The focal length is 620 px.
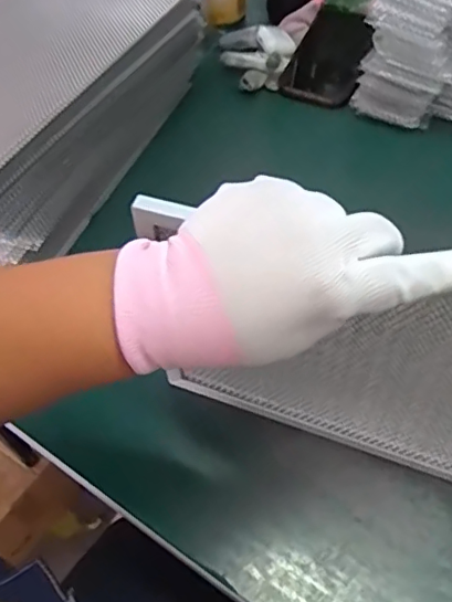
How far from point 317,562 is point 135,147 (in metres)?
0.418

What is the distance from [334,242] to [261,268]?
34 millimetres

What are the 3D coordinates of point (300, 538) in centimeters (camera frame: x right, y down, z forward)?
(5.0, 16.0, 43.0)

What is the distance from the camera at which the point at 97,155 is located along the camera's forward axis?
559 mm

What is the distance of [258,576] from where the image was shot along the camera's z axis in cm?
41.7

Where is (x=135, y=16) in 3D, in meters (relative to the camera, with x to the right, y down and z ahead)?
(-0.101, -0.319, 0.674)

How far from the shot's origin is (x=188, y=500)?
1.504 feet

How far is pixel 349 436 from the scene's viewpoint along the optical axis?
18.06 inches

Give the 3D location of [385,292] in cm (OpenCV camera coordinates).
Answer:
(6.9, -0.4, 27.5)

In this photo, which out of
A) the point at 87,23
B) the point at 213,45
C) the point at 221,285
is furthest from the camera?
the point at 213,45

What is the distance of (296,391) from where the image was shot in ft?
1.467

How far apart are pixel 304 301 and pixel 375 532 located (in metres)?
0.232

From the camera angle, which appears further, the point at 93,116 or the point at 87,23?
the point at 87,23

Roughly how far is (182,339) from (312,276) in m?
0.064

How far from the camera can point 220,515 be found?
0.451 metres

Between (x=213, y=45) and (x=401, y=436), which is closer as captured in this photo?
(x=401, y=436)

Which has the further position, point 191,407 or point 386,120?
point 386,120

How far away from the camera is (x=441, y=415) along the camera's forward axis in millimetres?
406

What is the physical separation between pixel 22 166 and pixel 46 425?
20.5 centimetres

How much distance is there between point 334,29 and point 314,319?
0.713 meters

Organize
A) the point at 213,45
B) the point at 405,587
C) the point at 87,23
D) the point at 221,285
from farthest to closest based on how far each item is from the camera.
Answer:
the point at 213,45
the point at 87,23
the point at 405,587
the point at 221,285

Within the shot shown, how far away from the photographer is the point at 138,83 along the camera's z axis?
57.3 cm

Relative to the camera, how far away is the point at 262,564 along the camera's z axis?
421mm
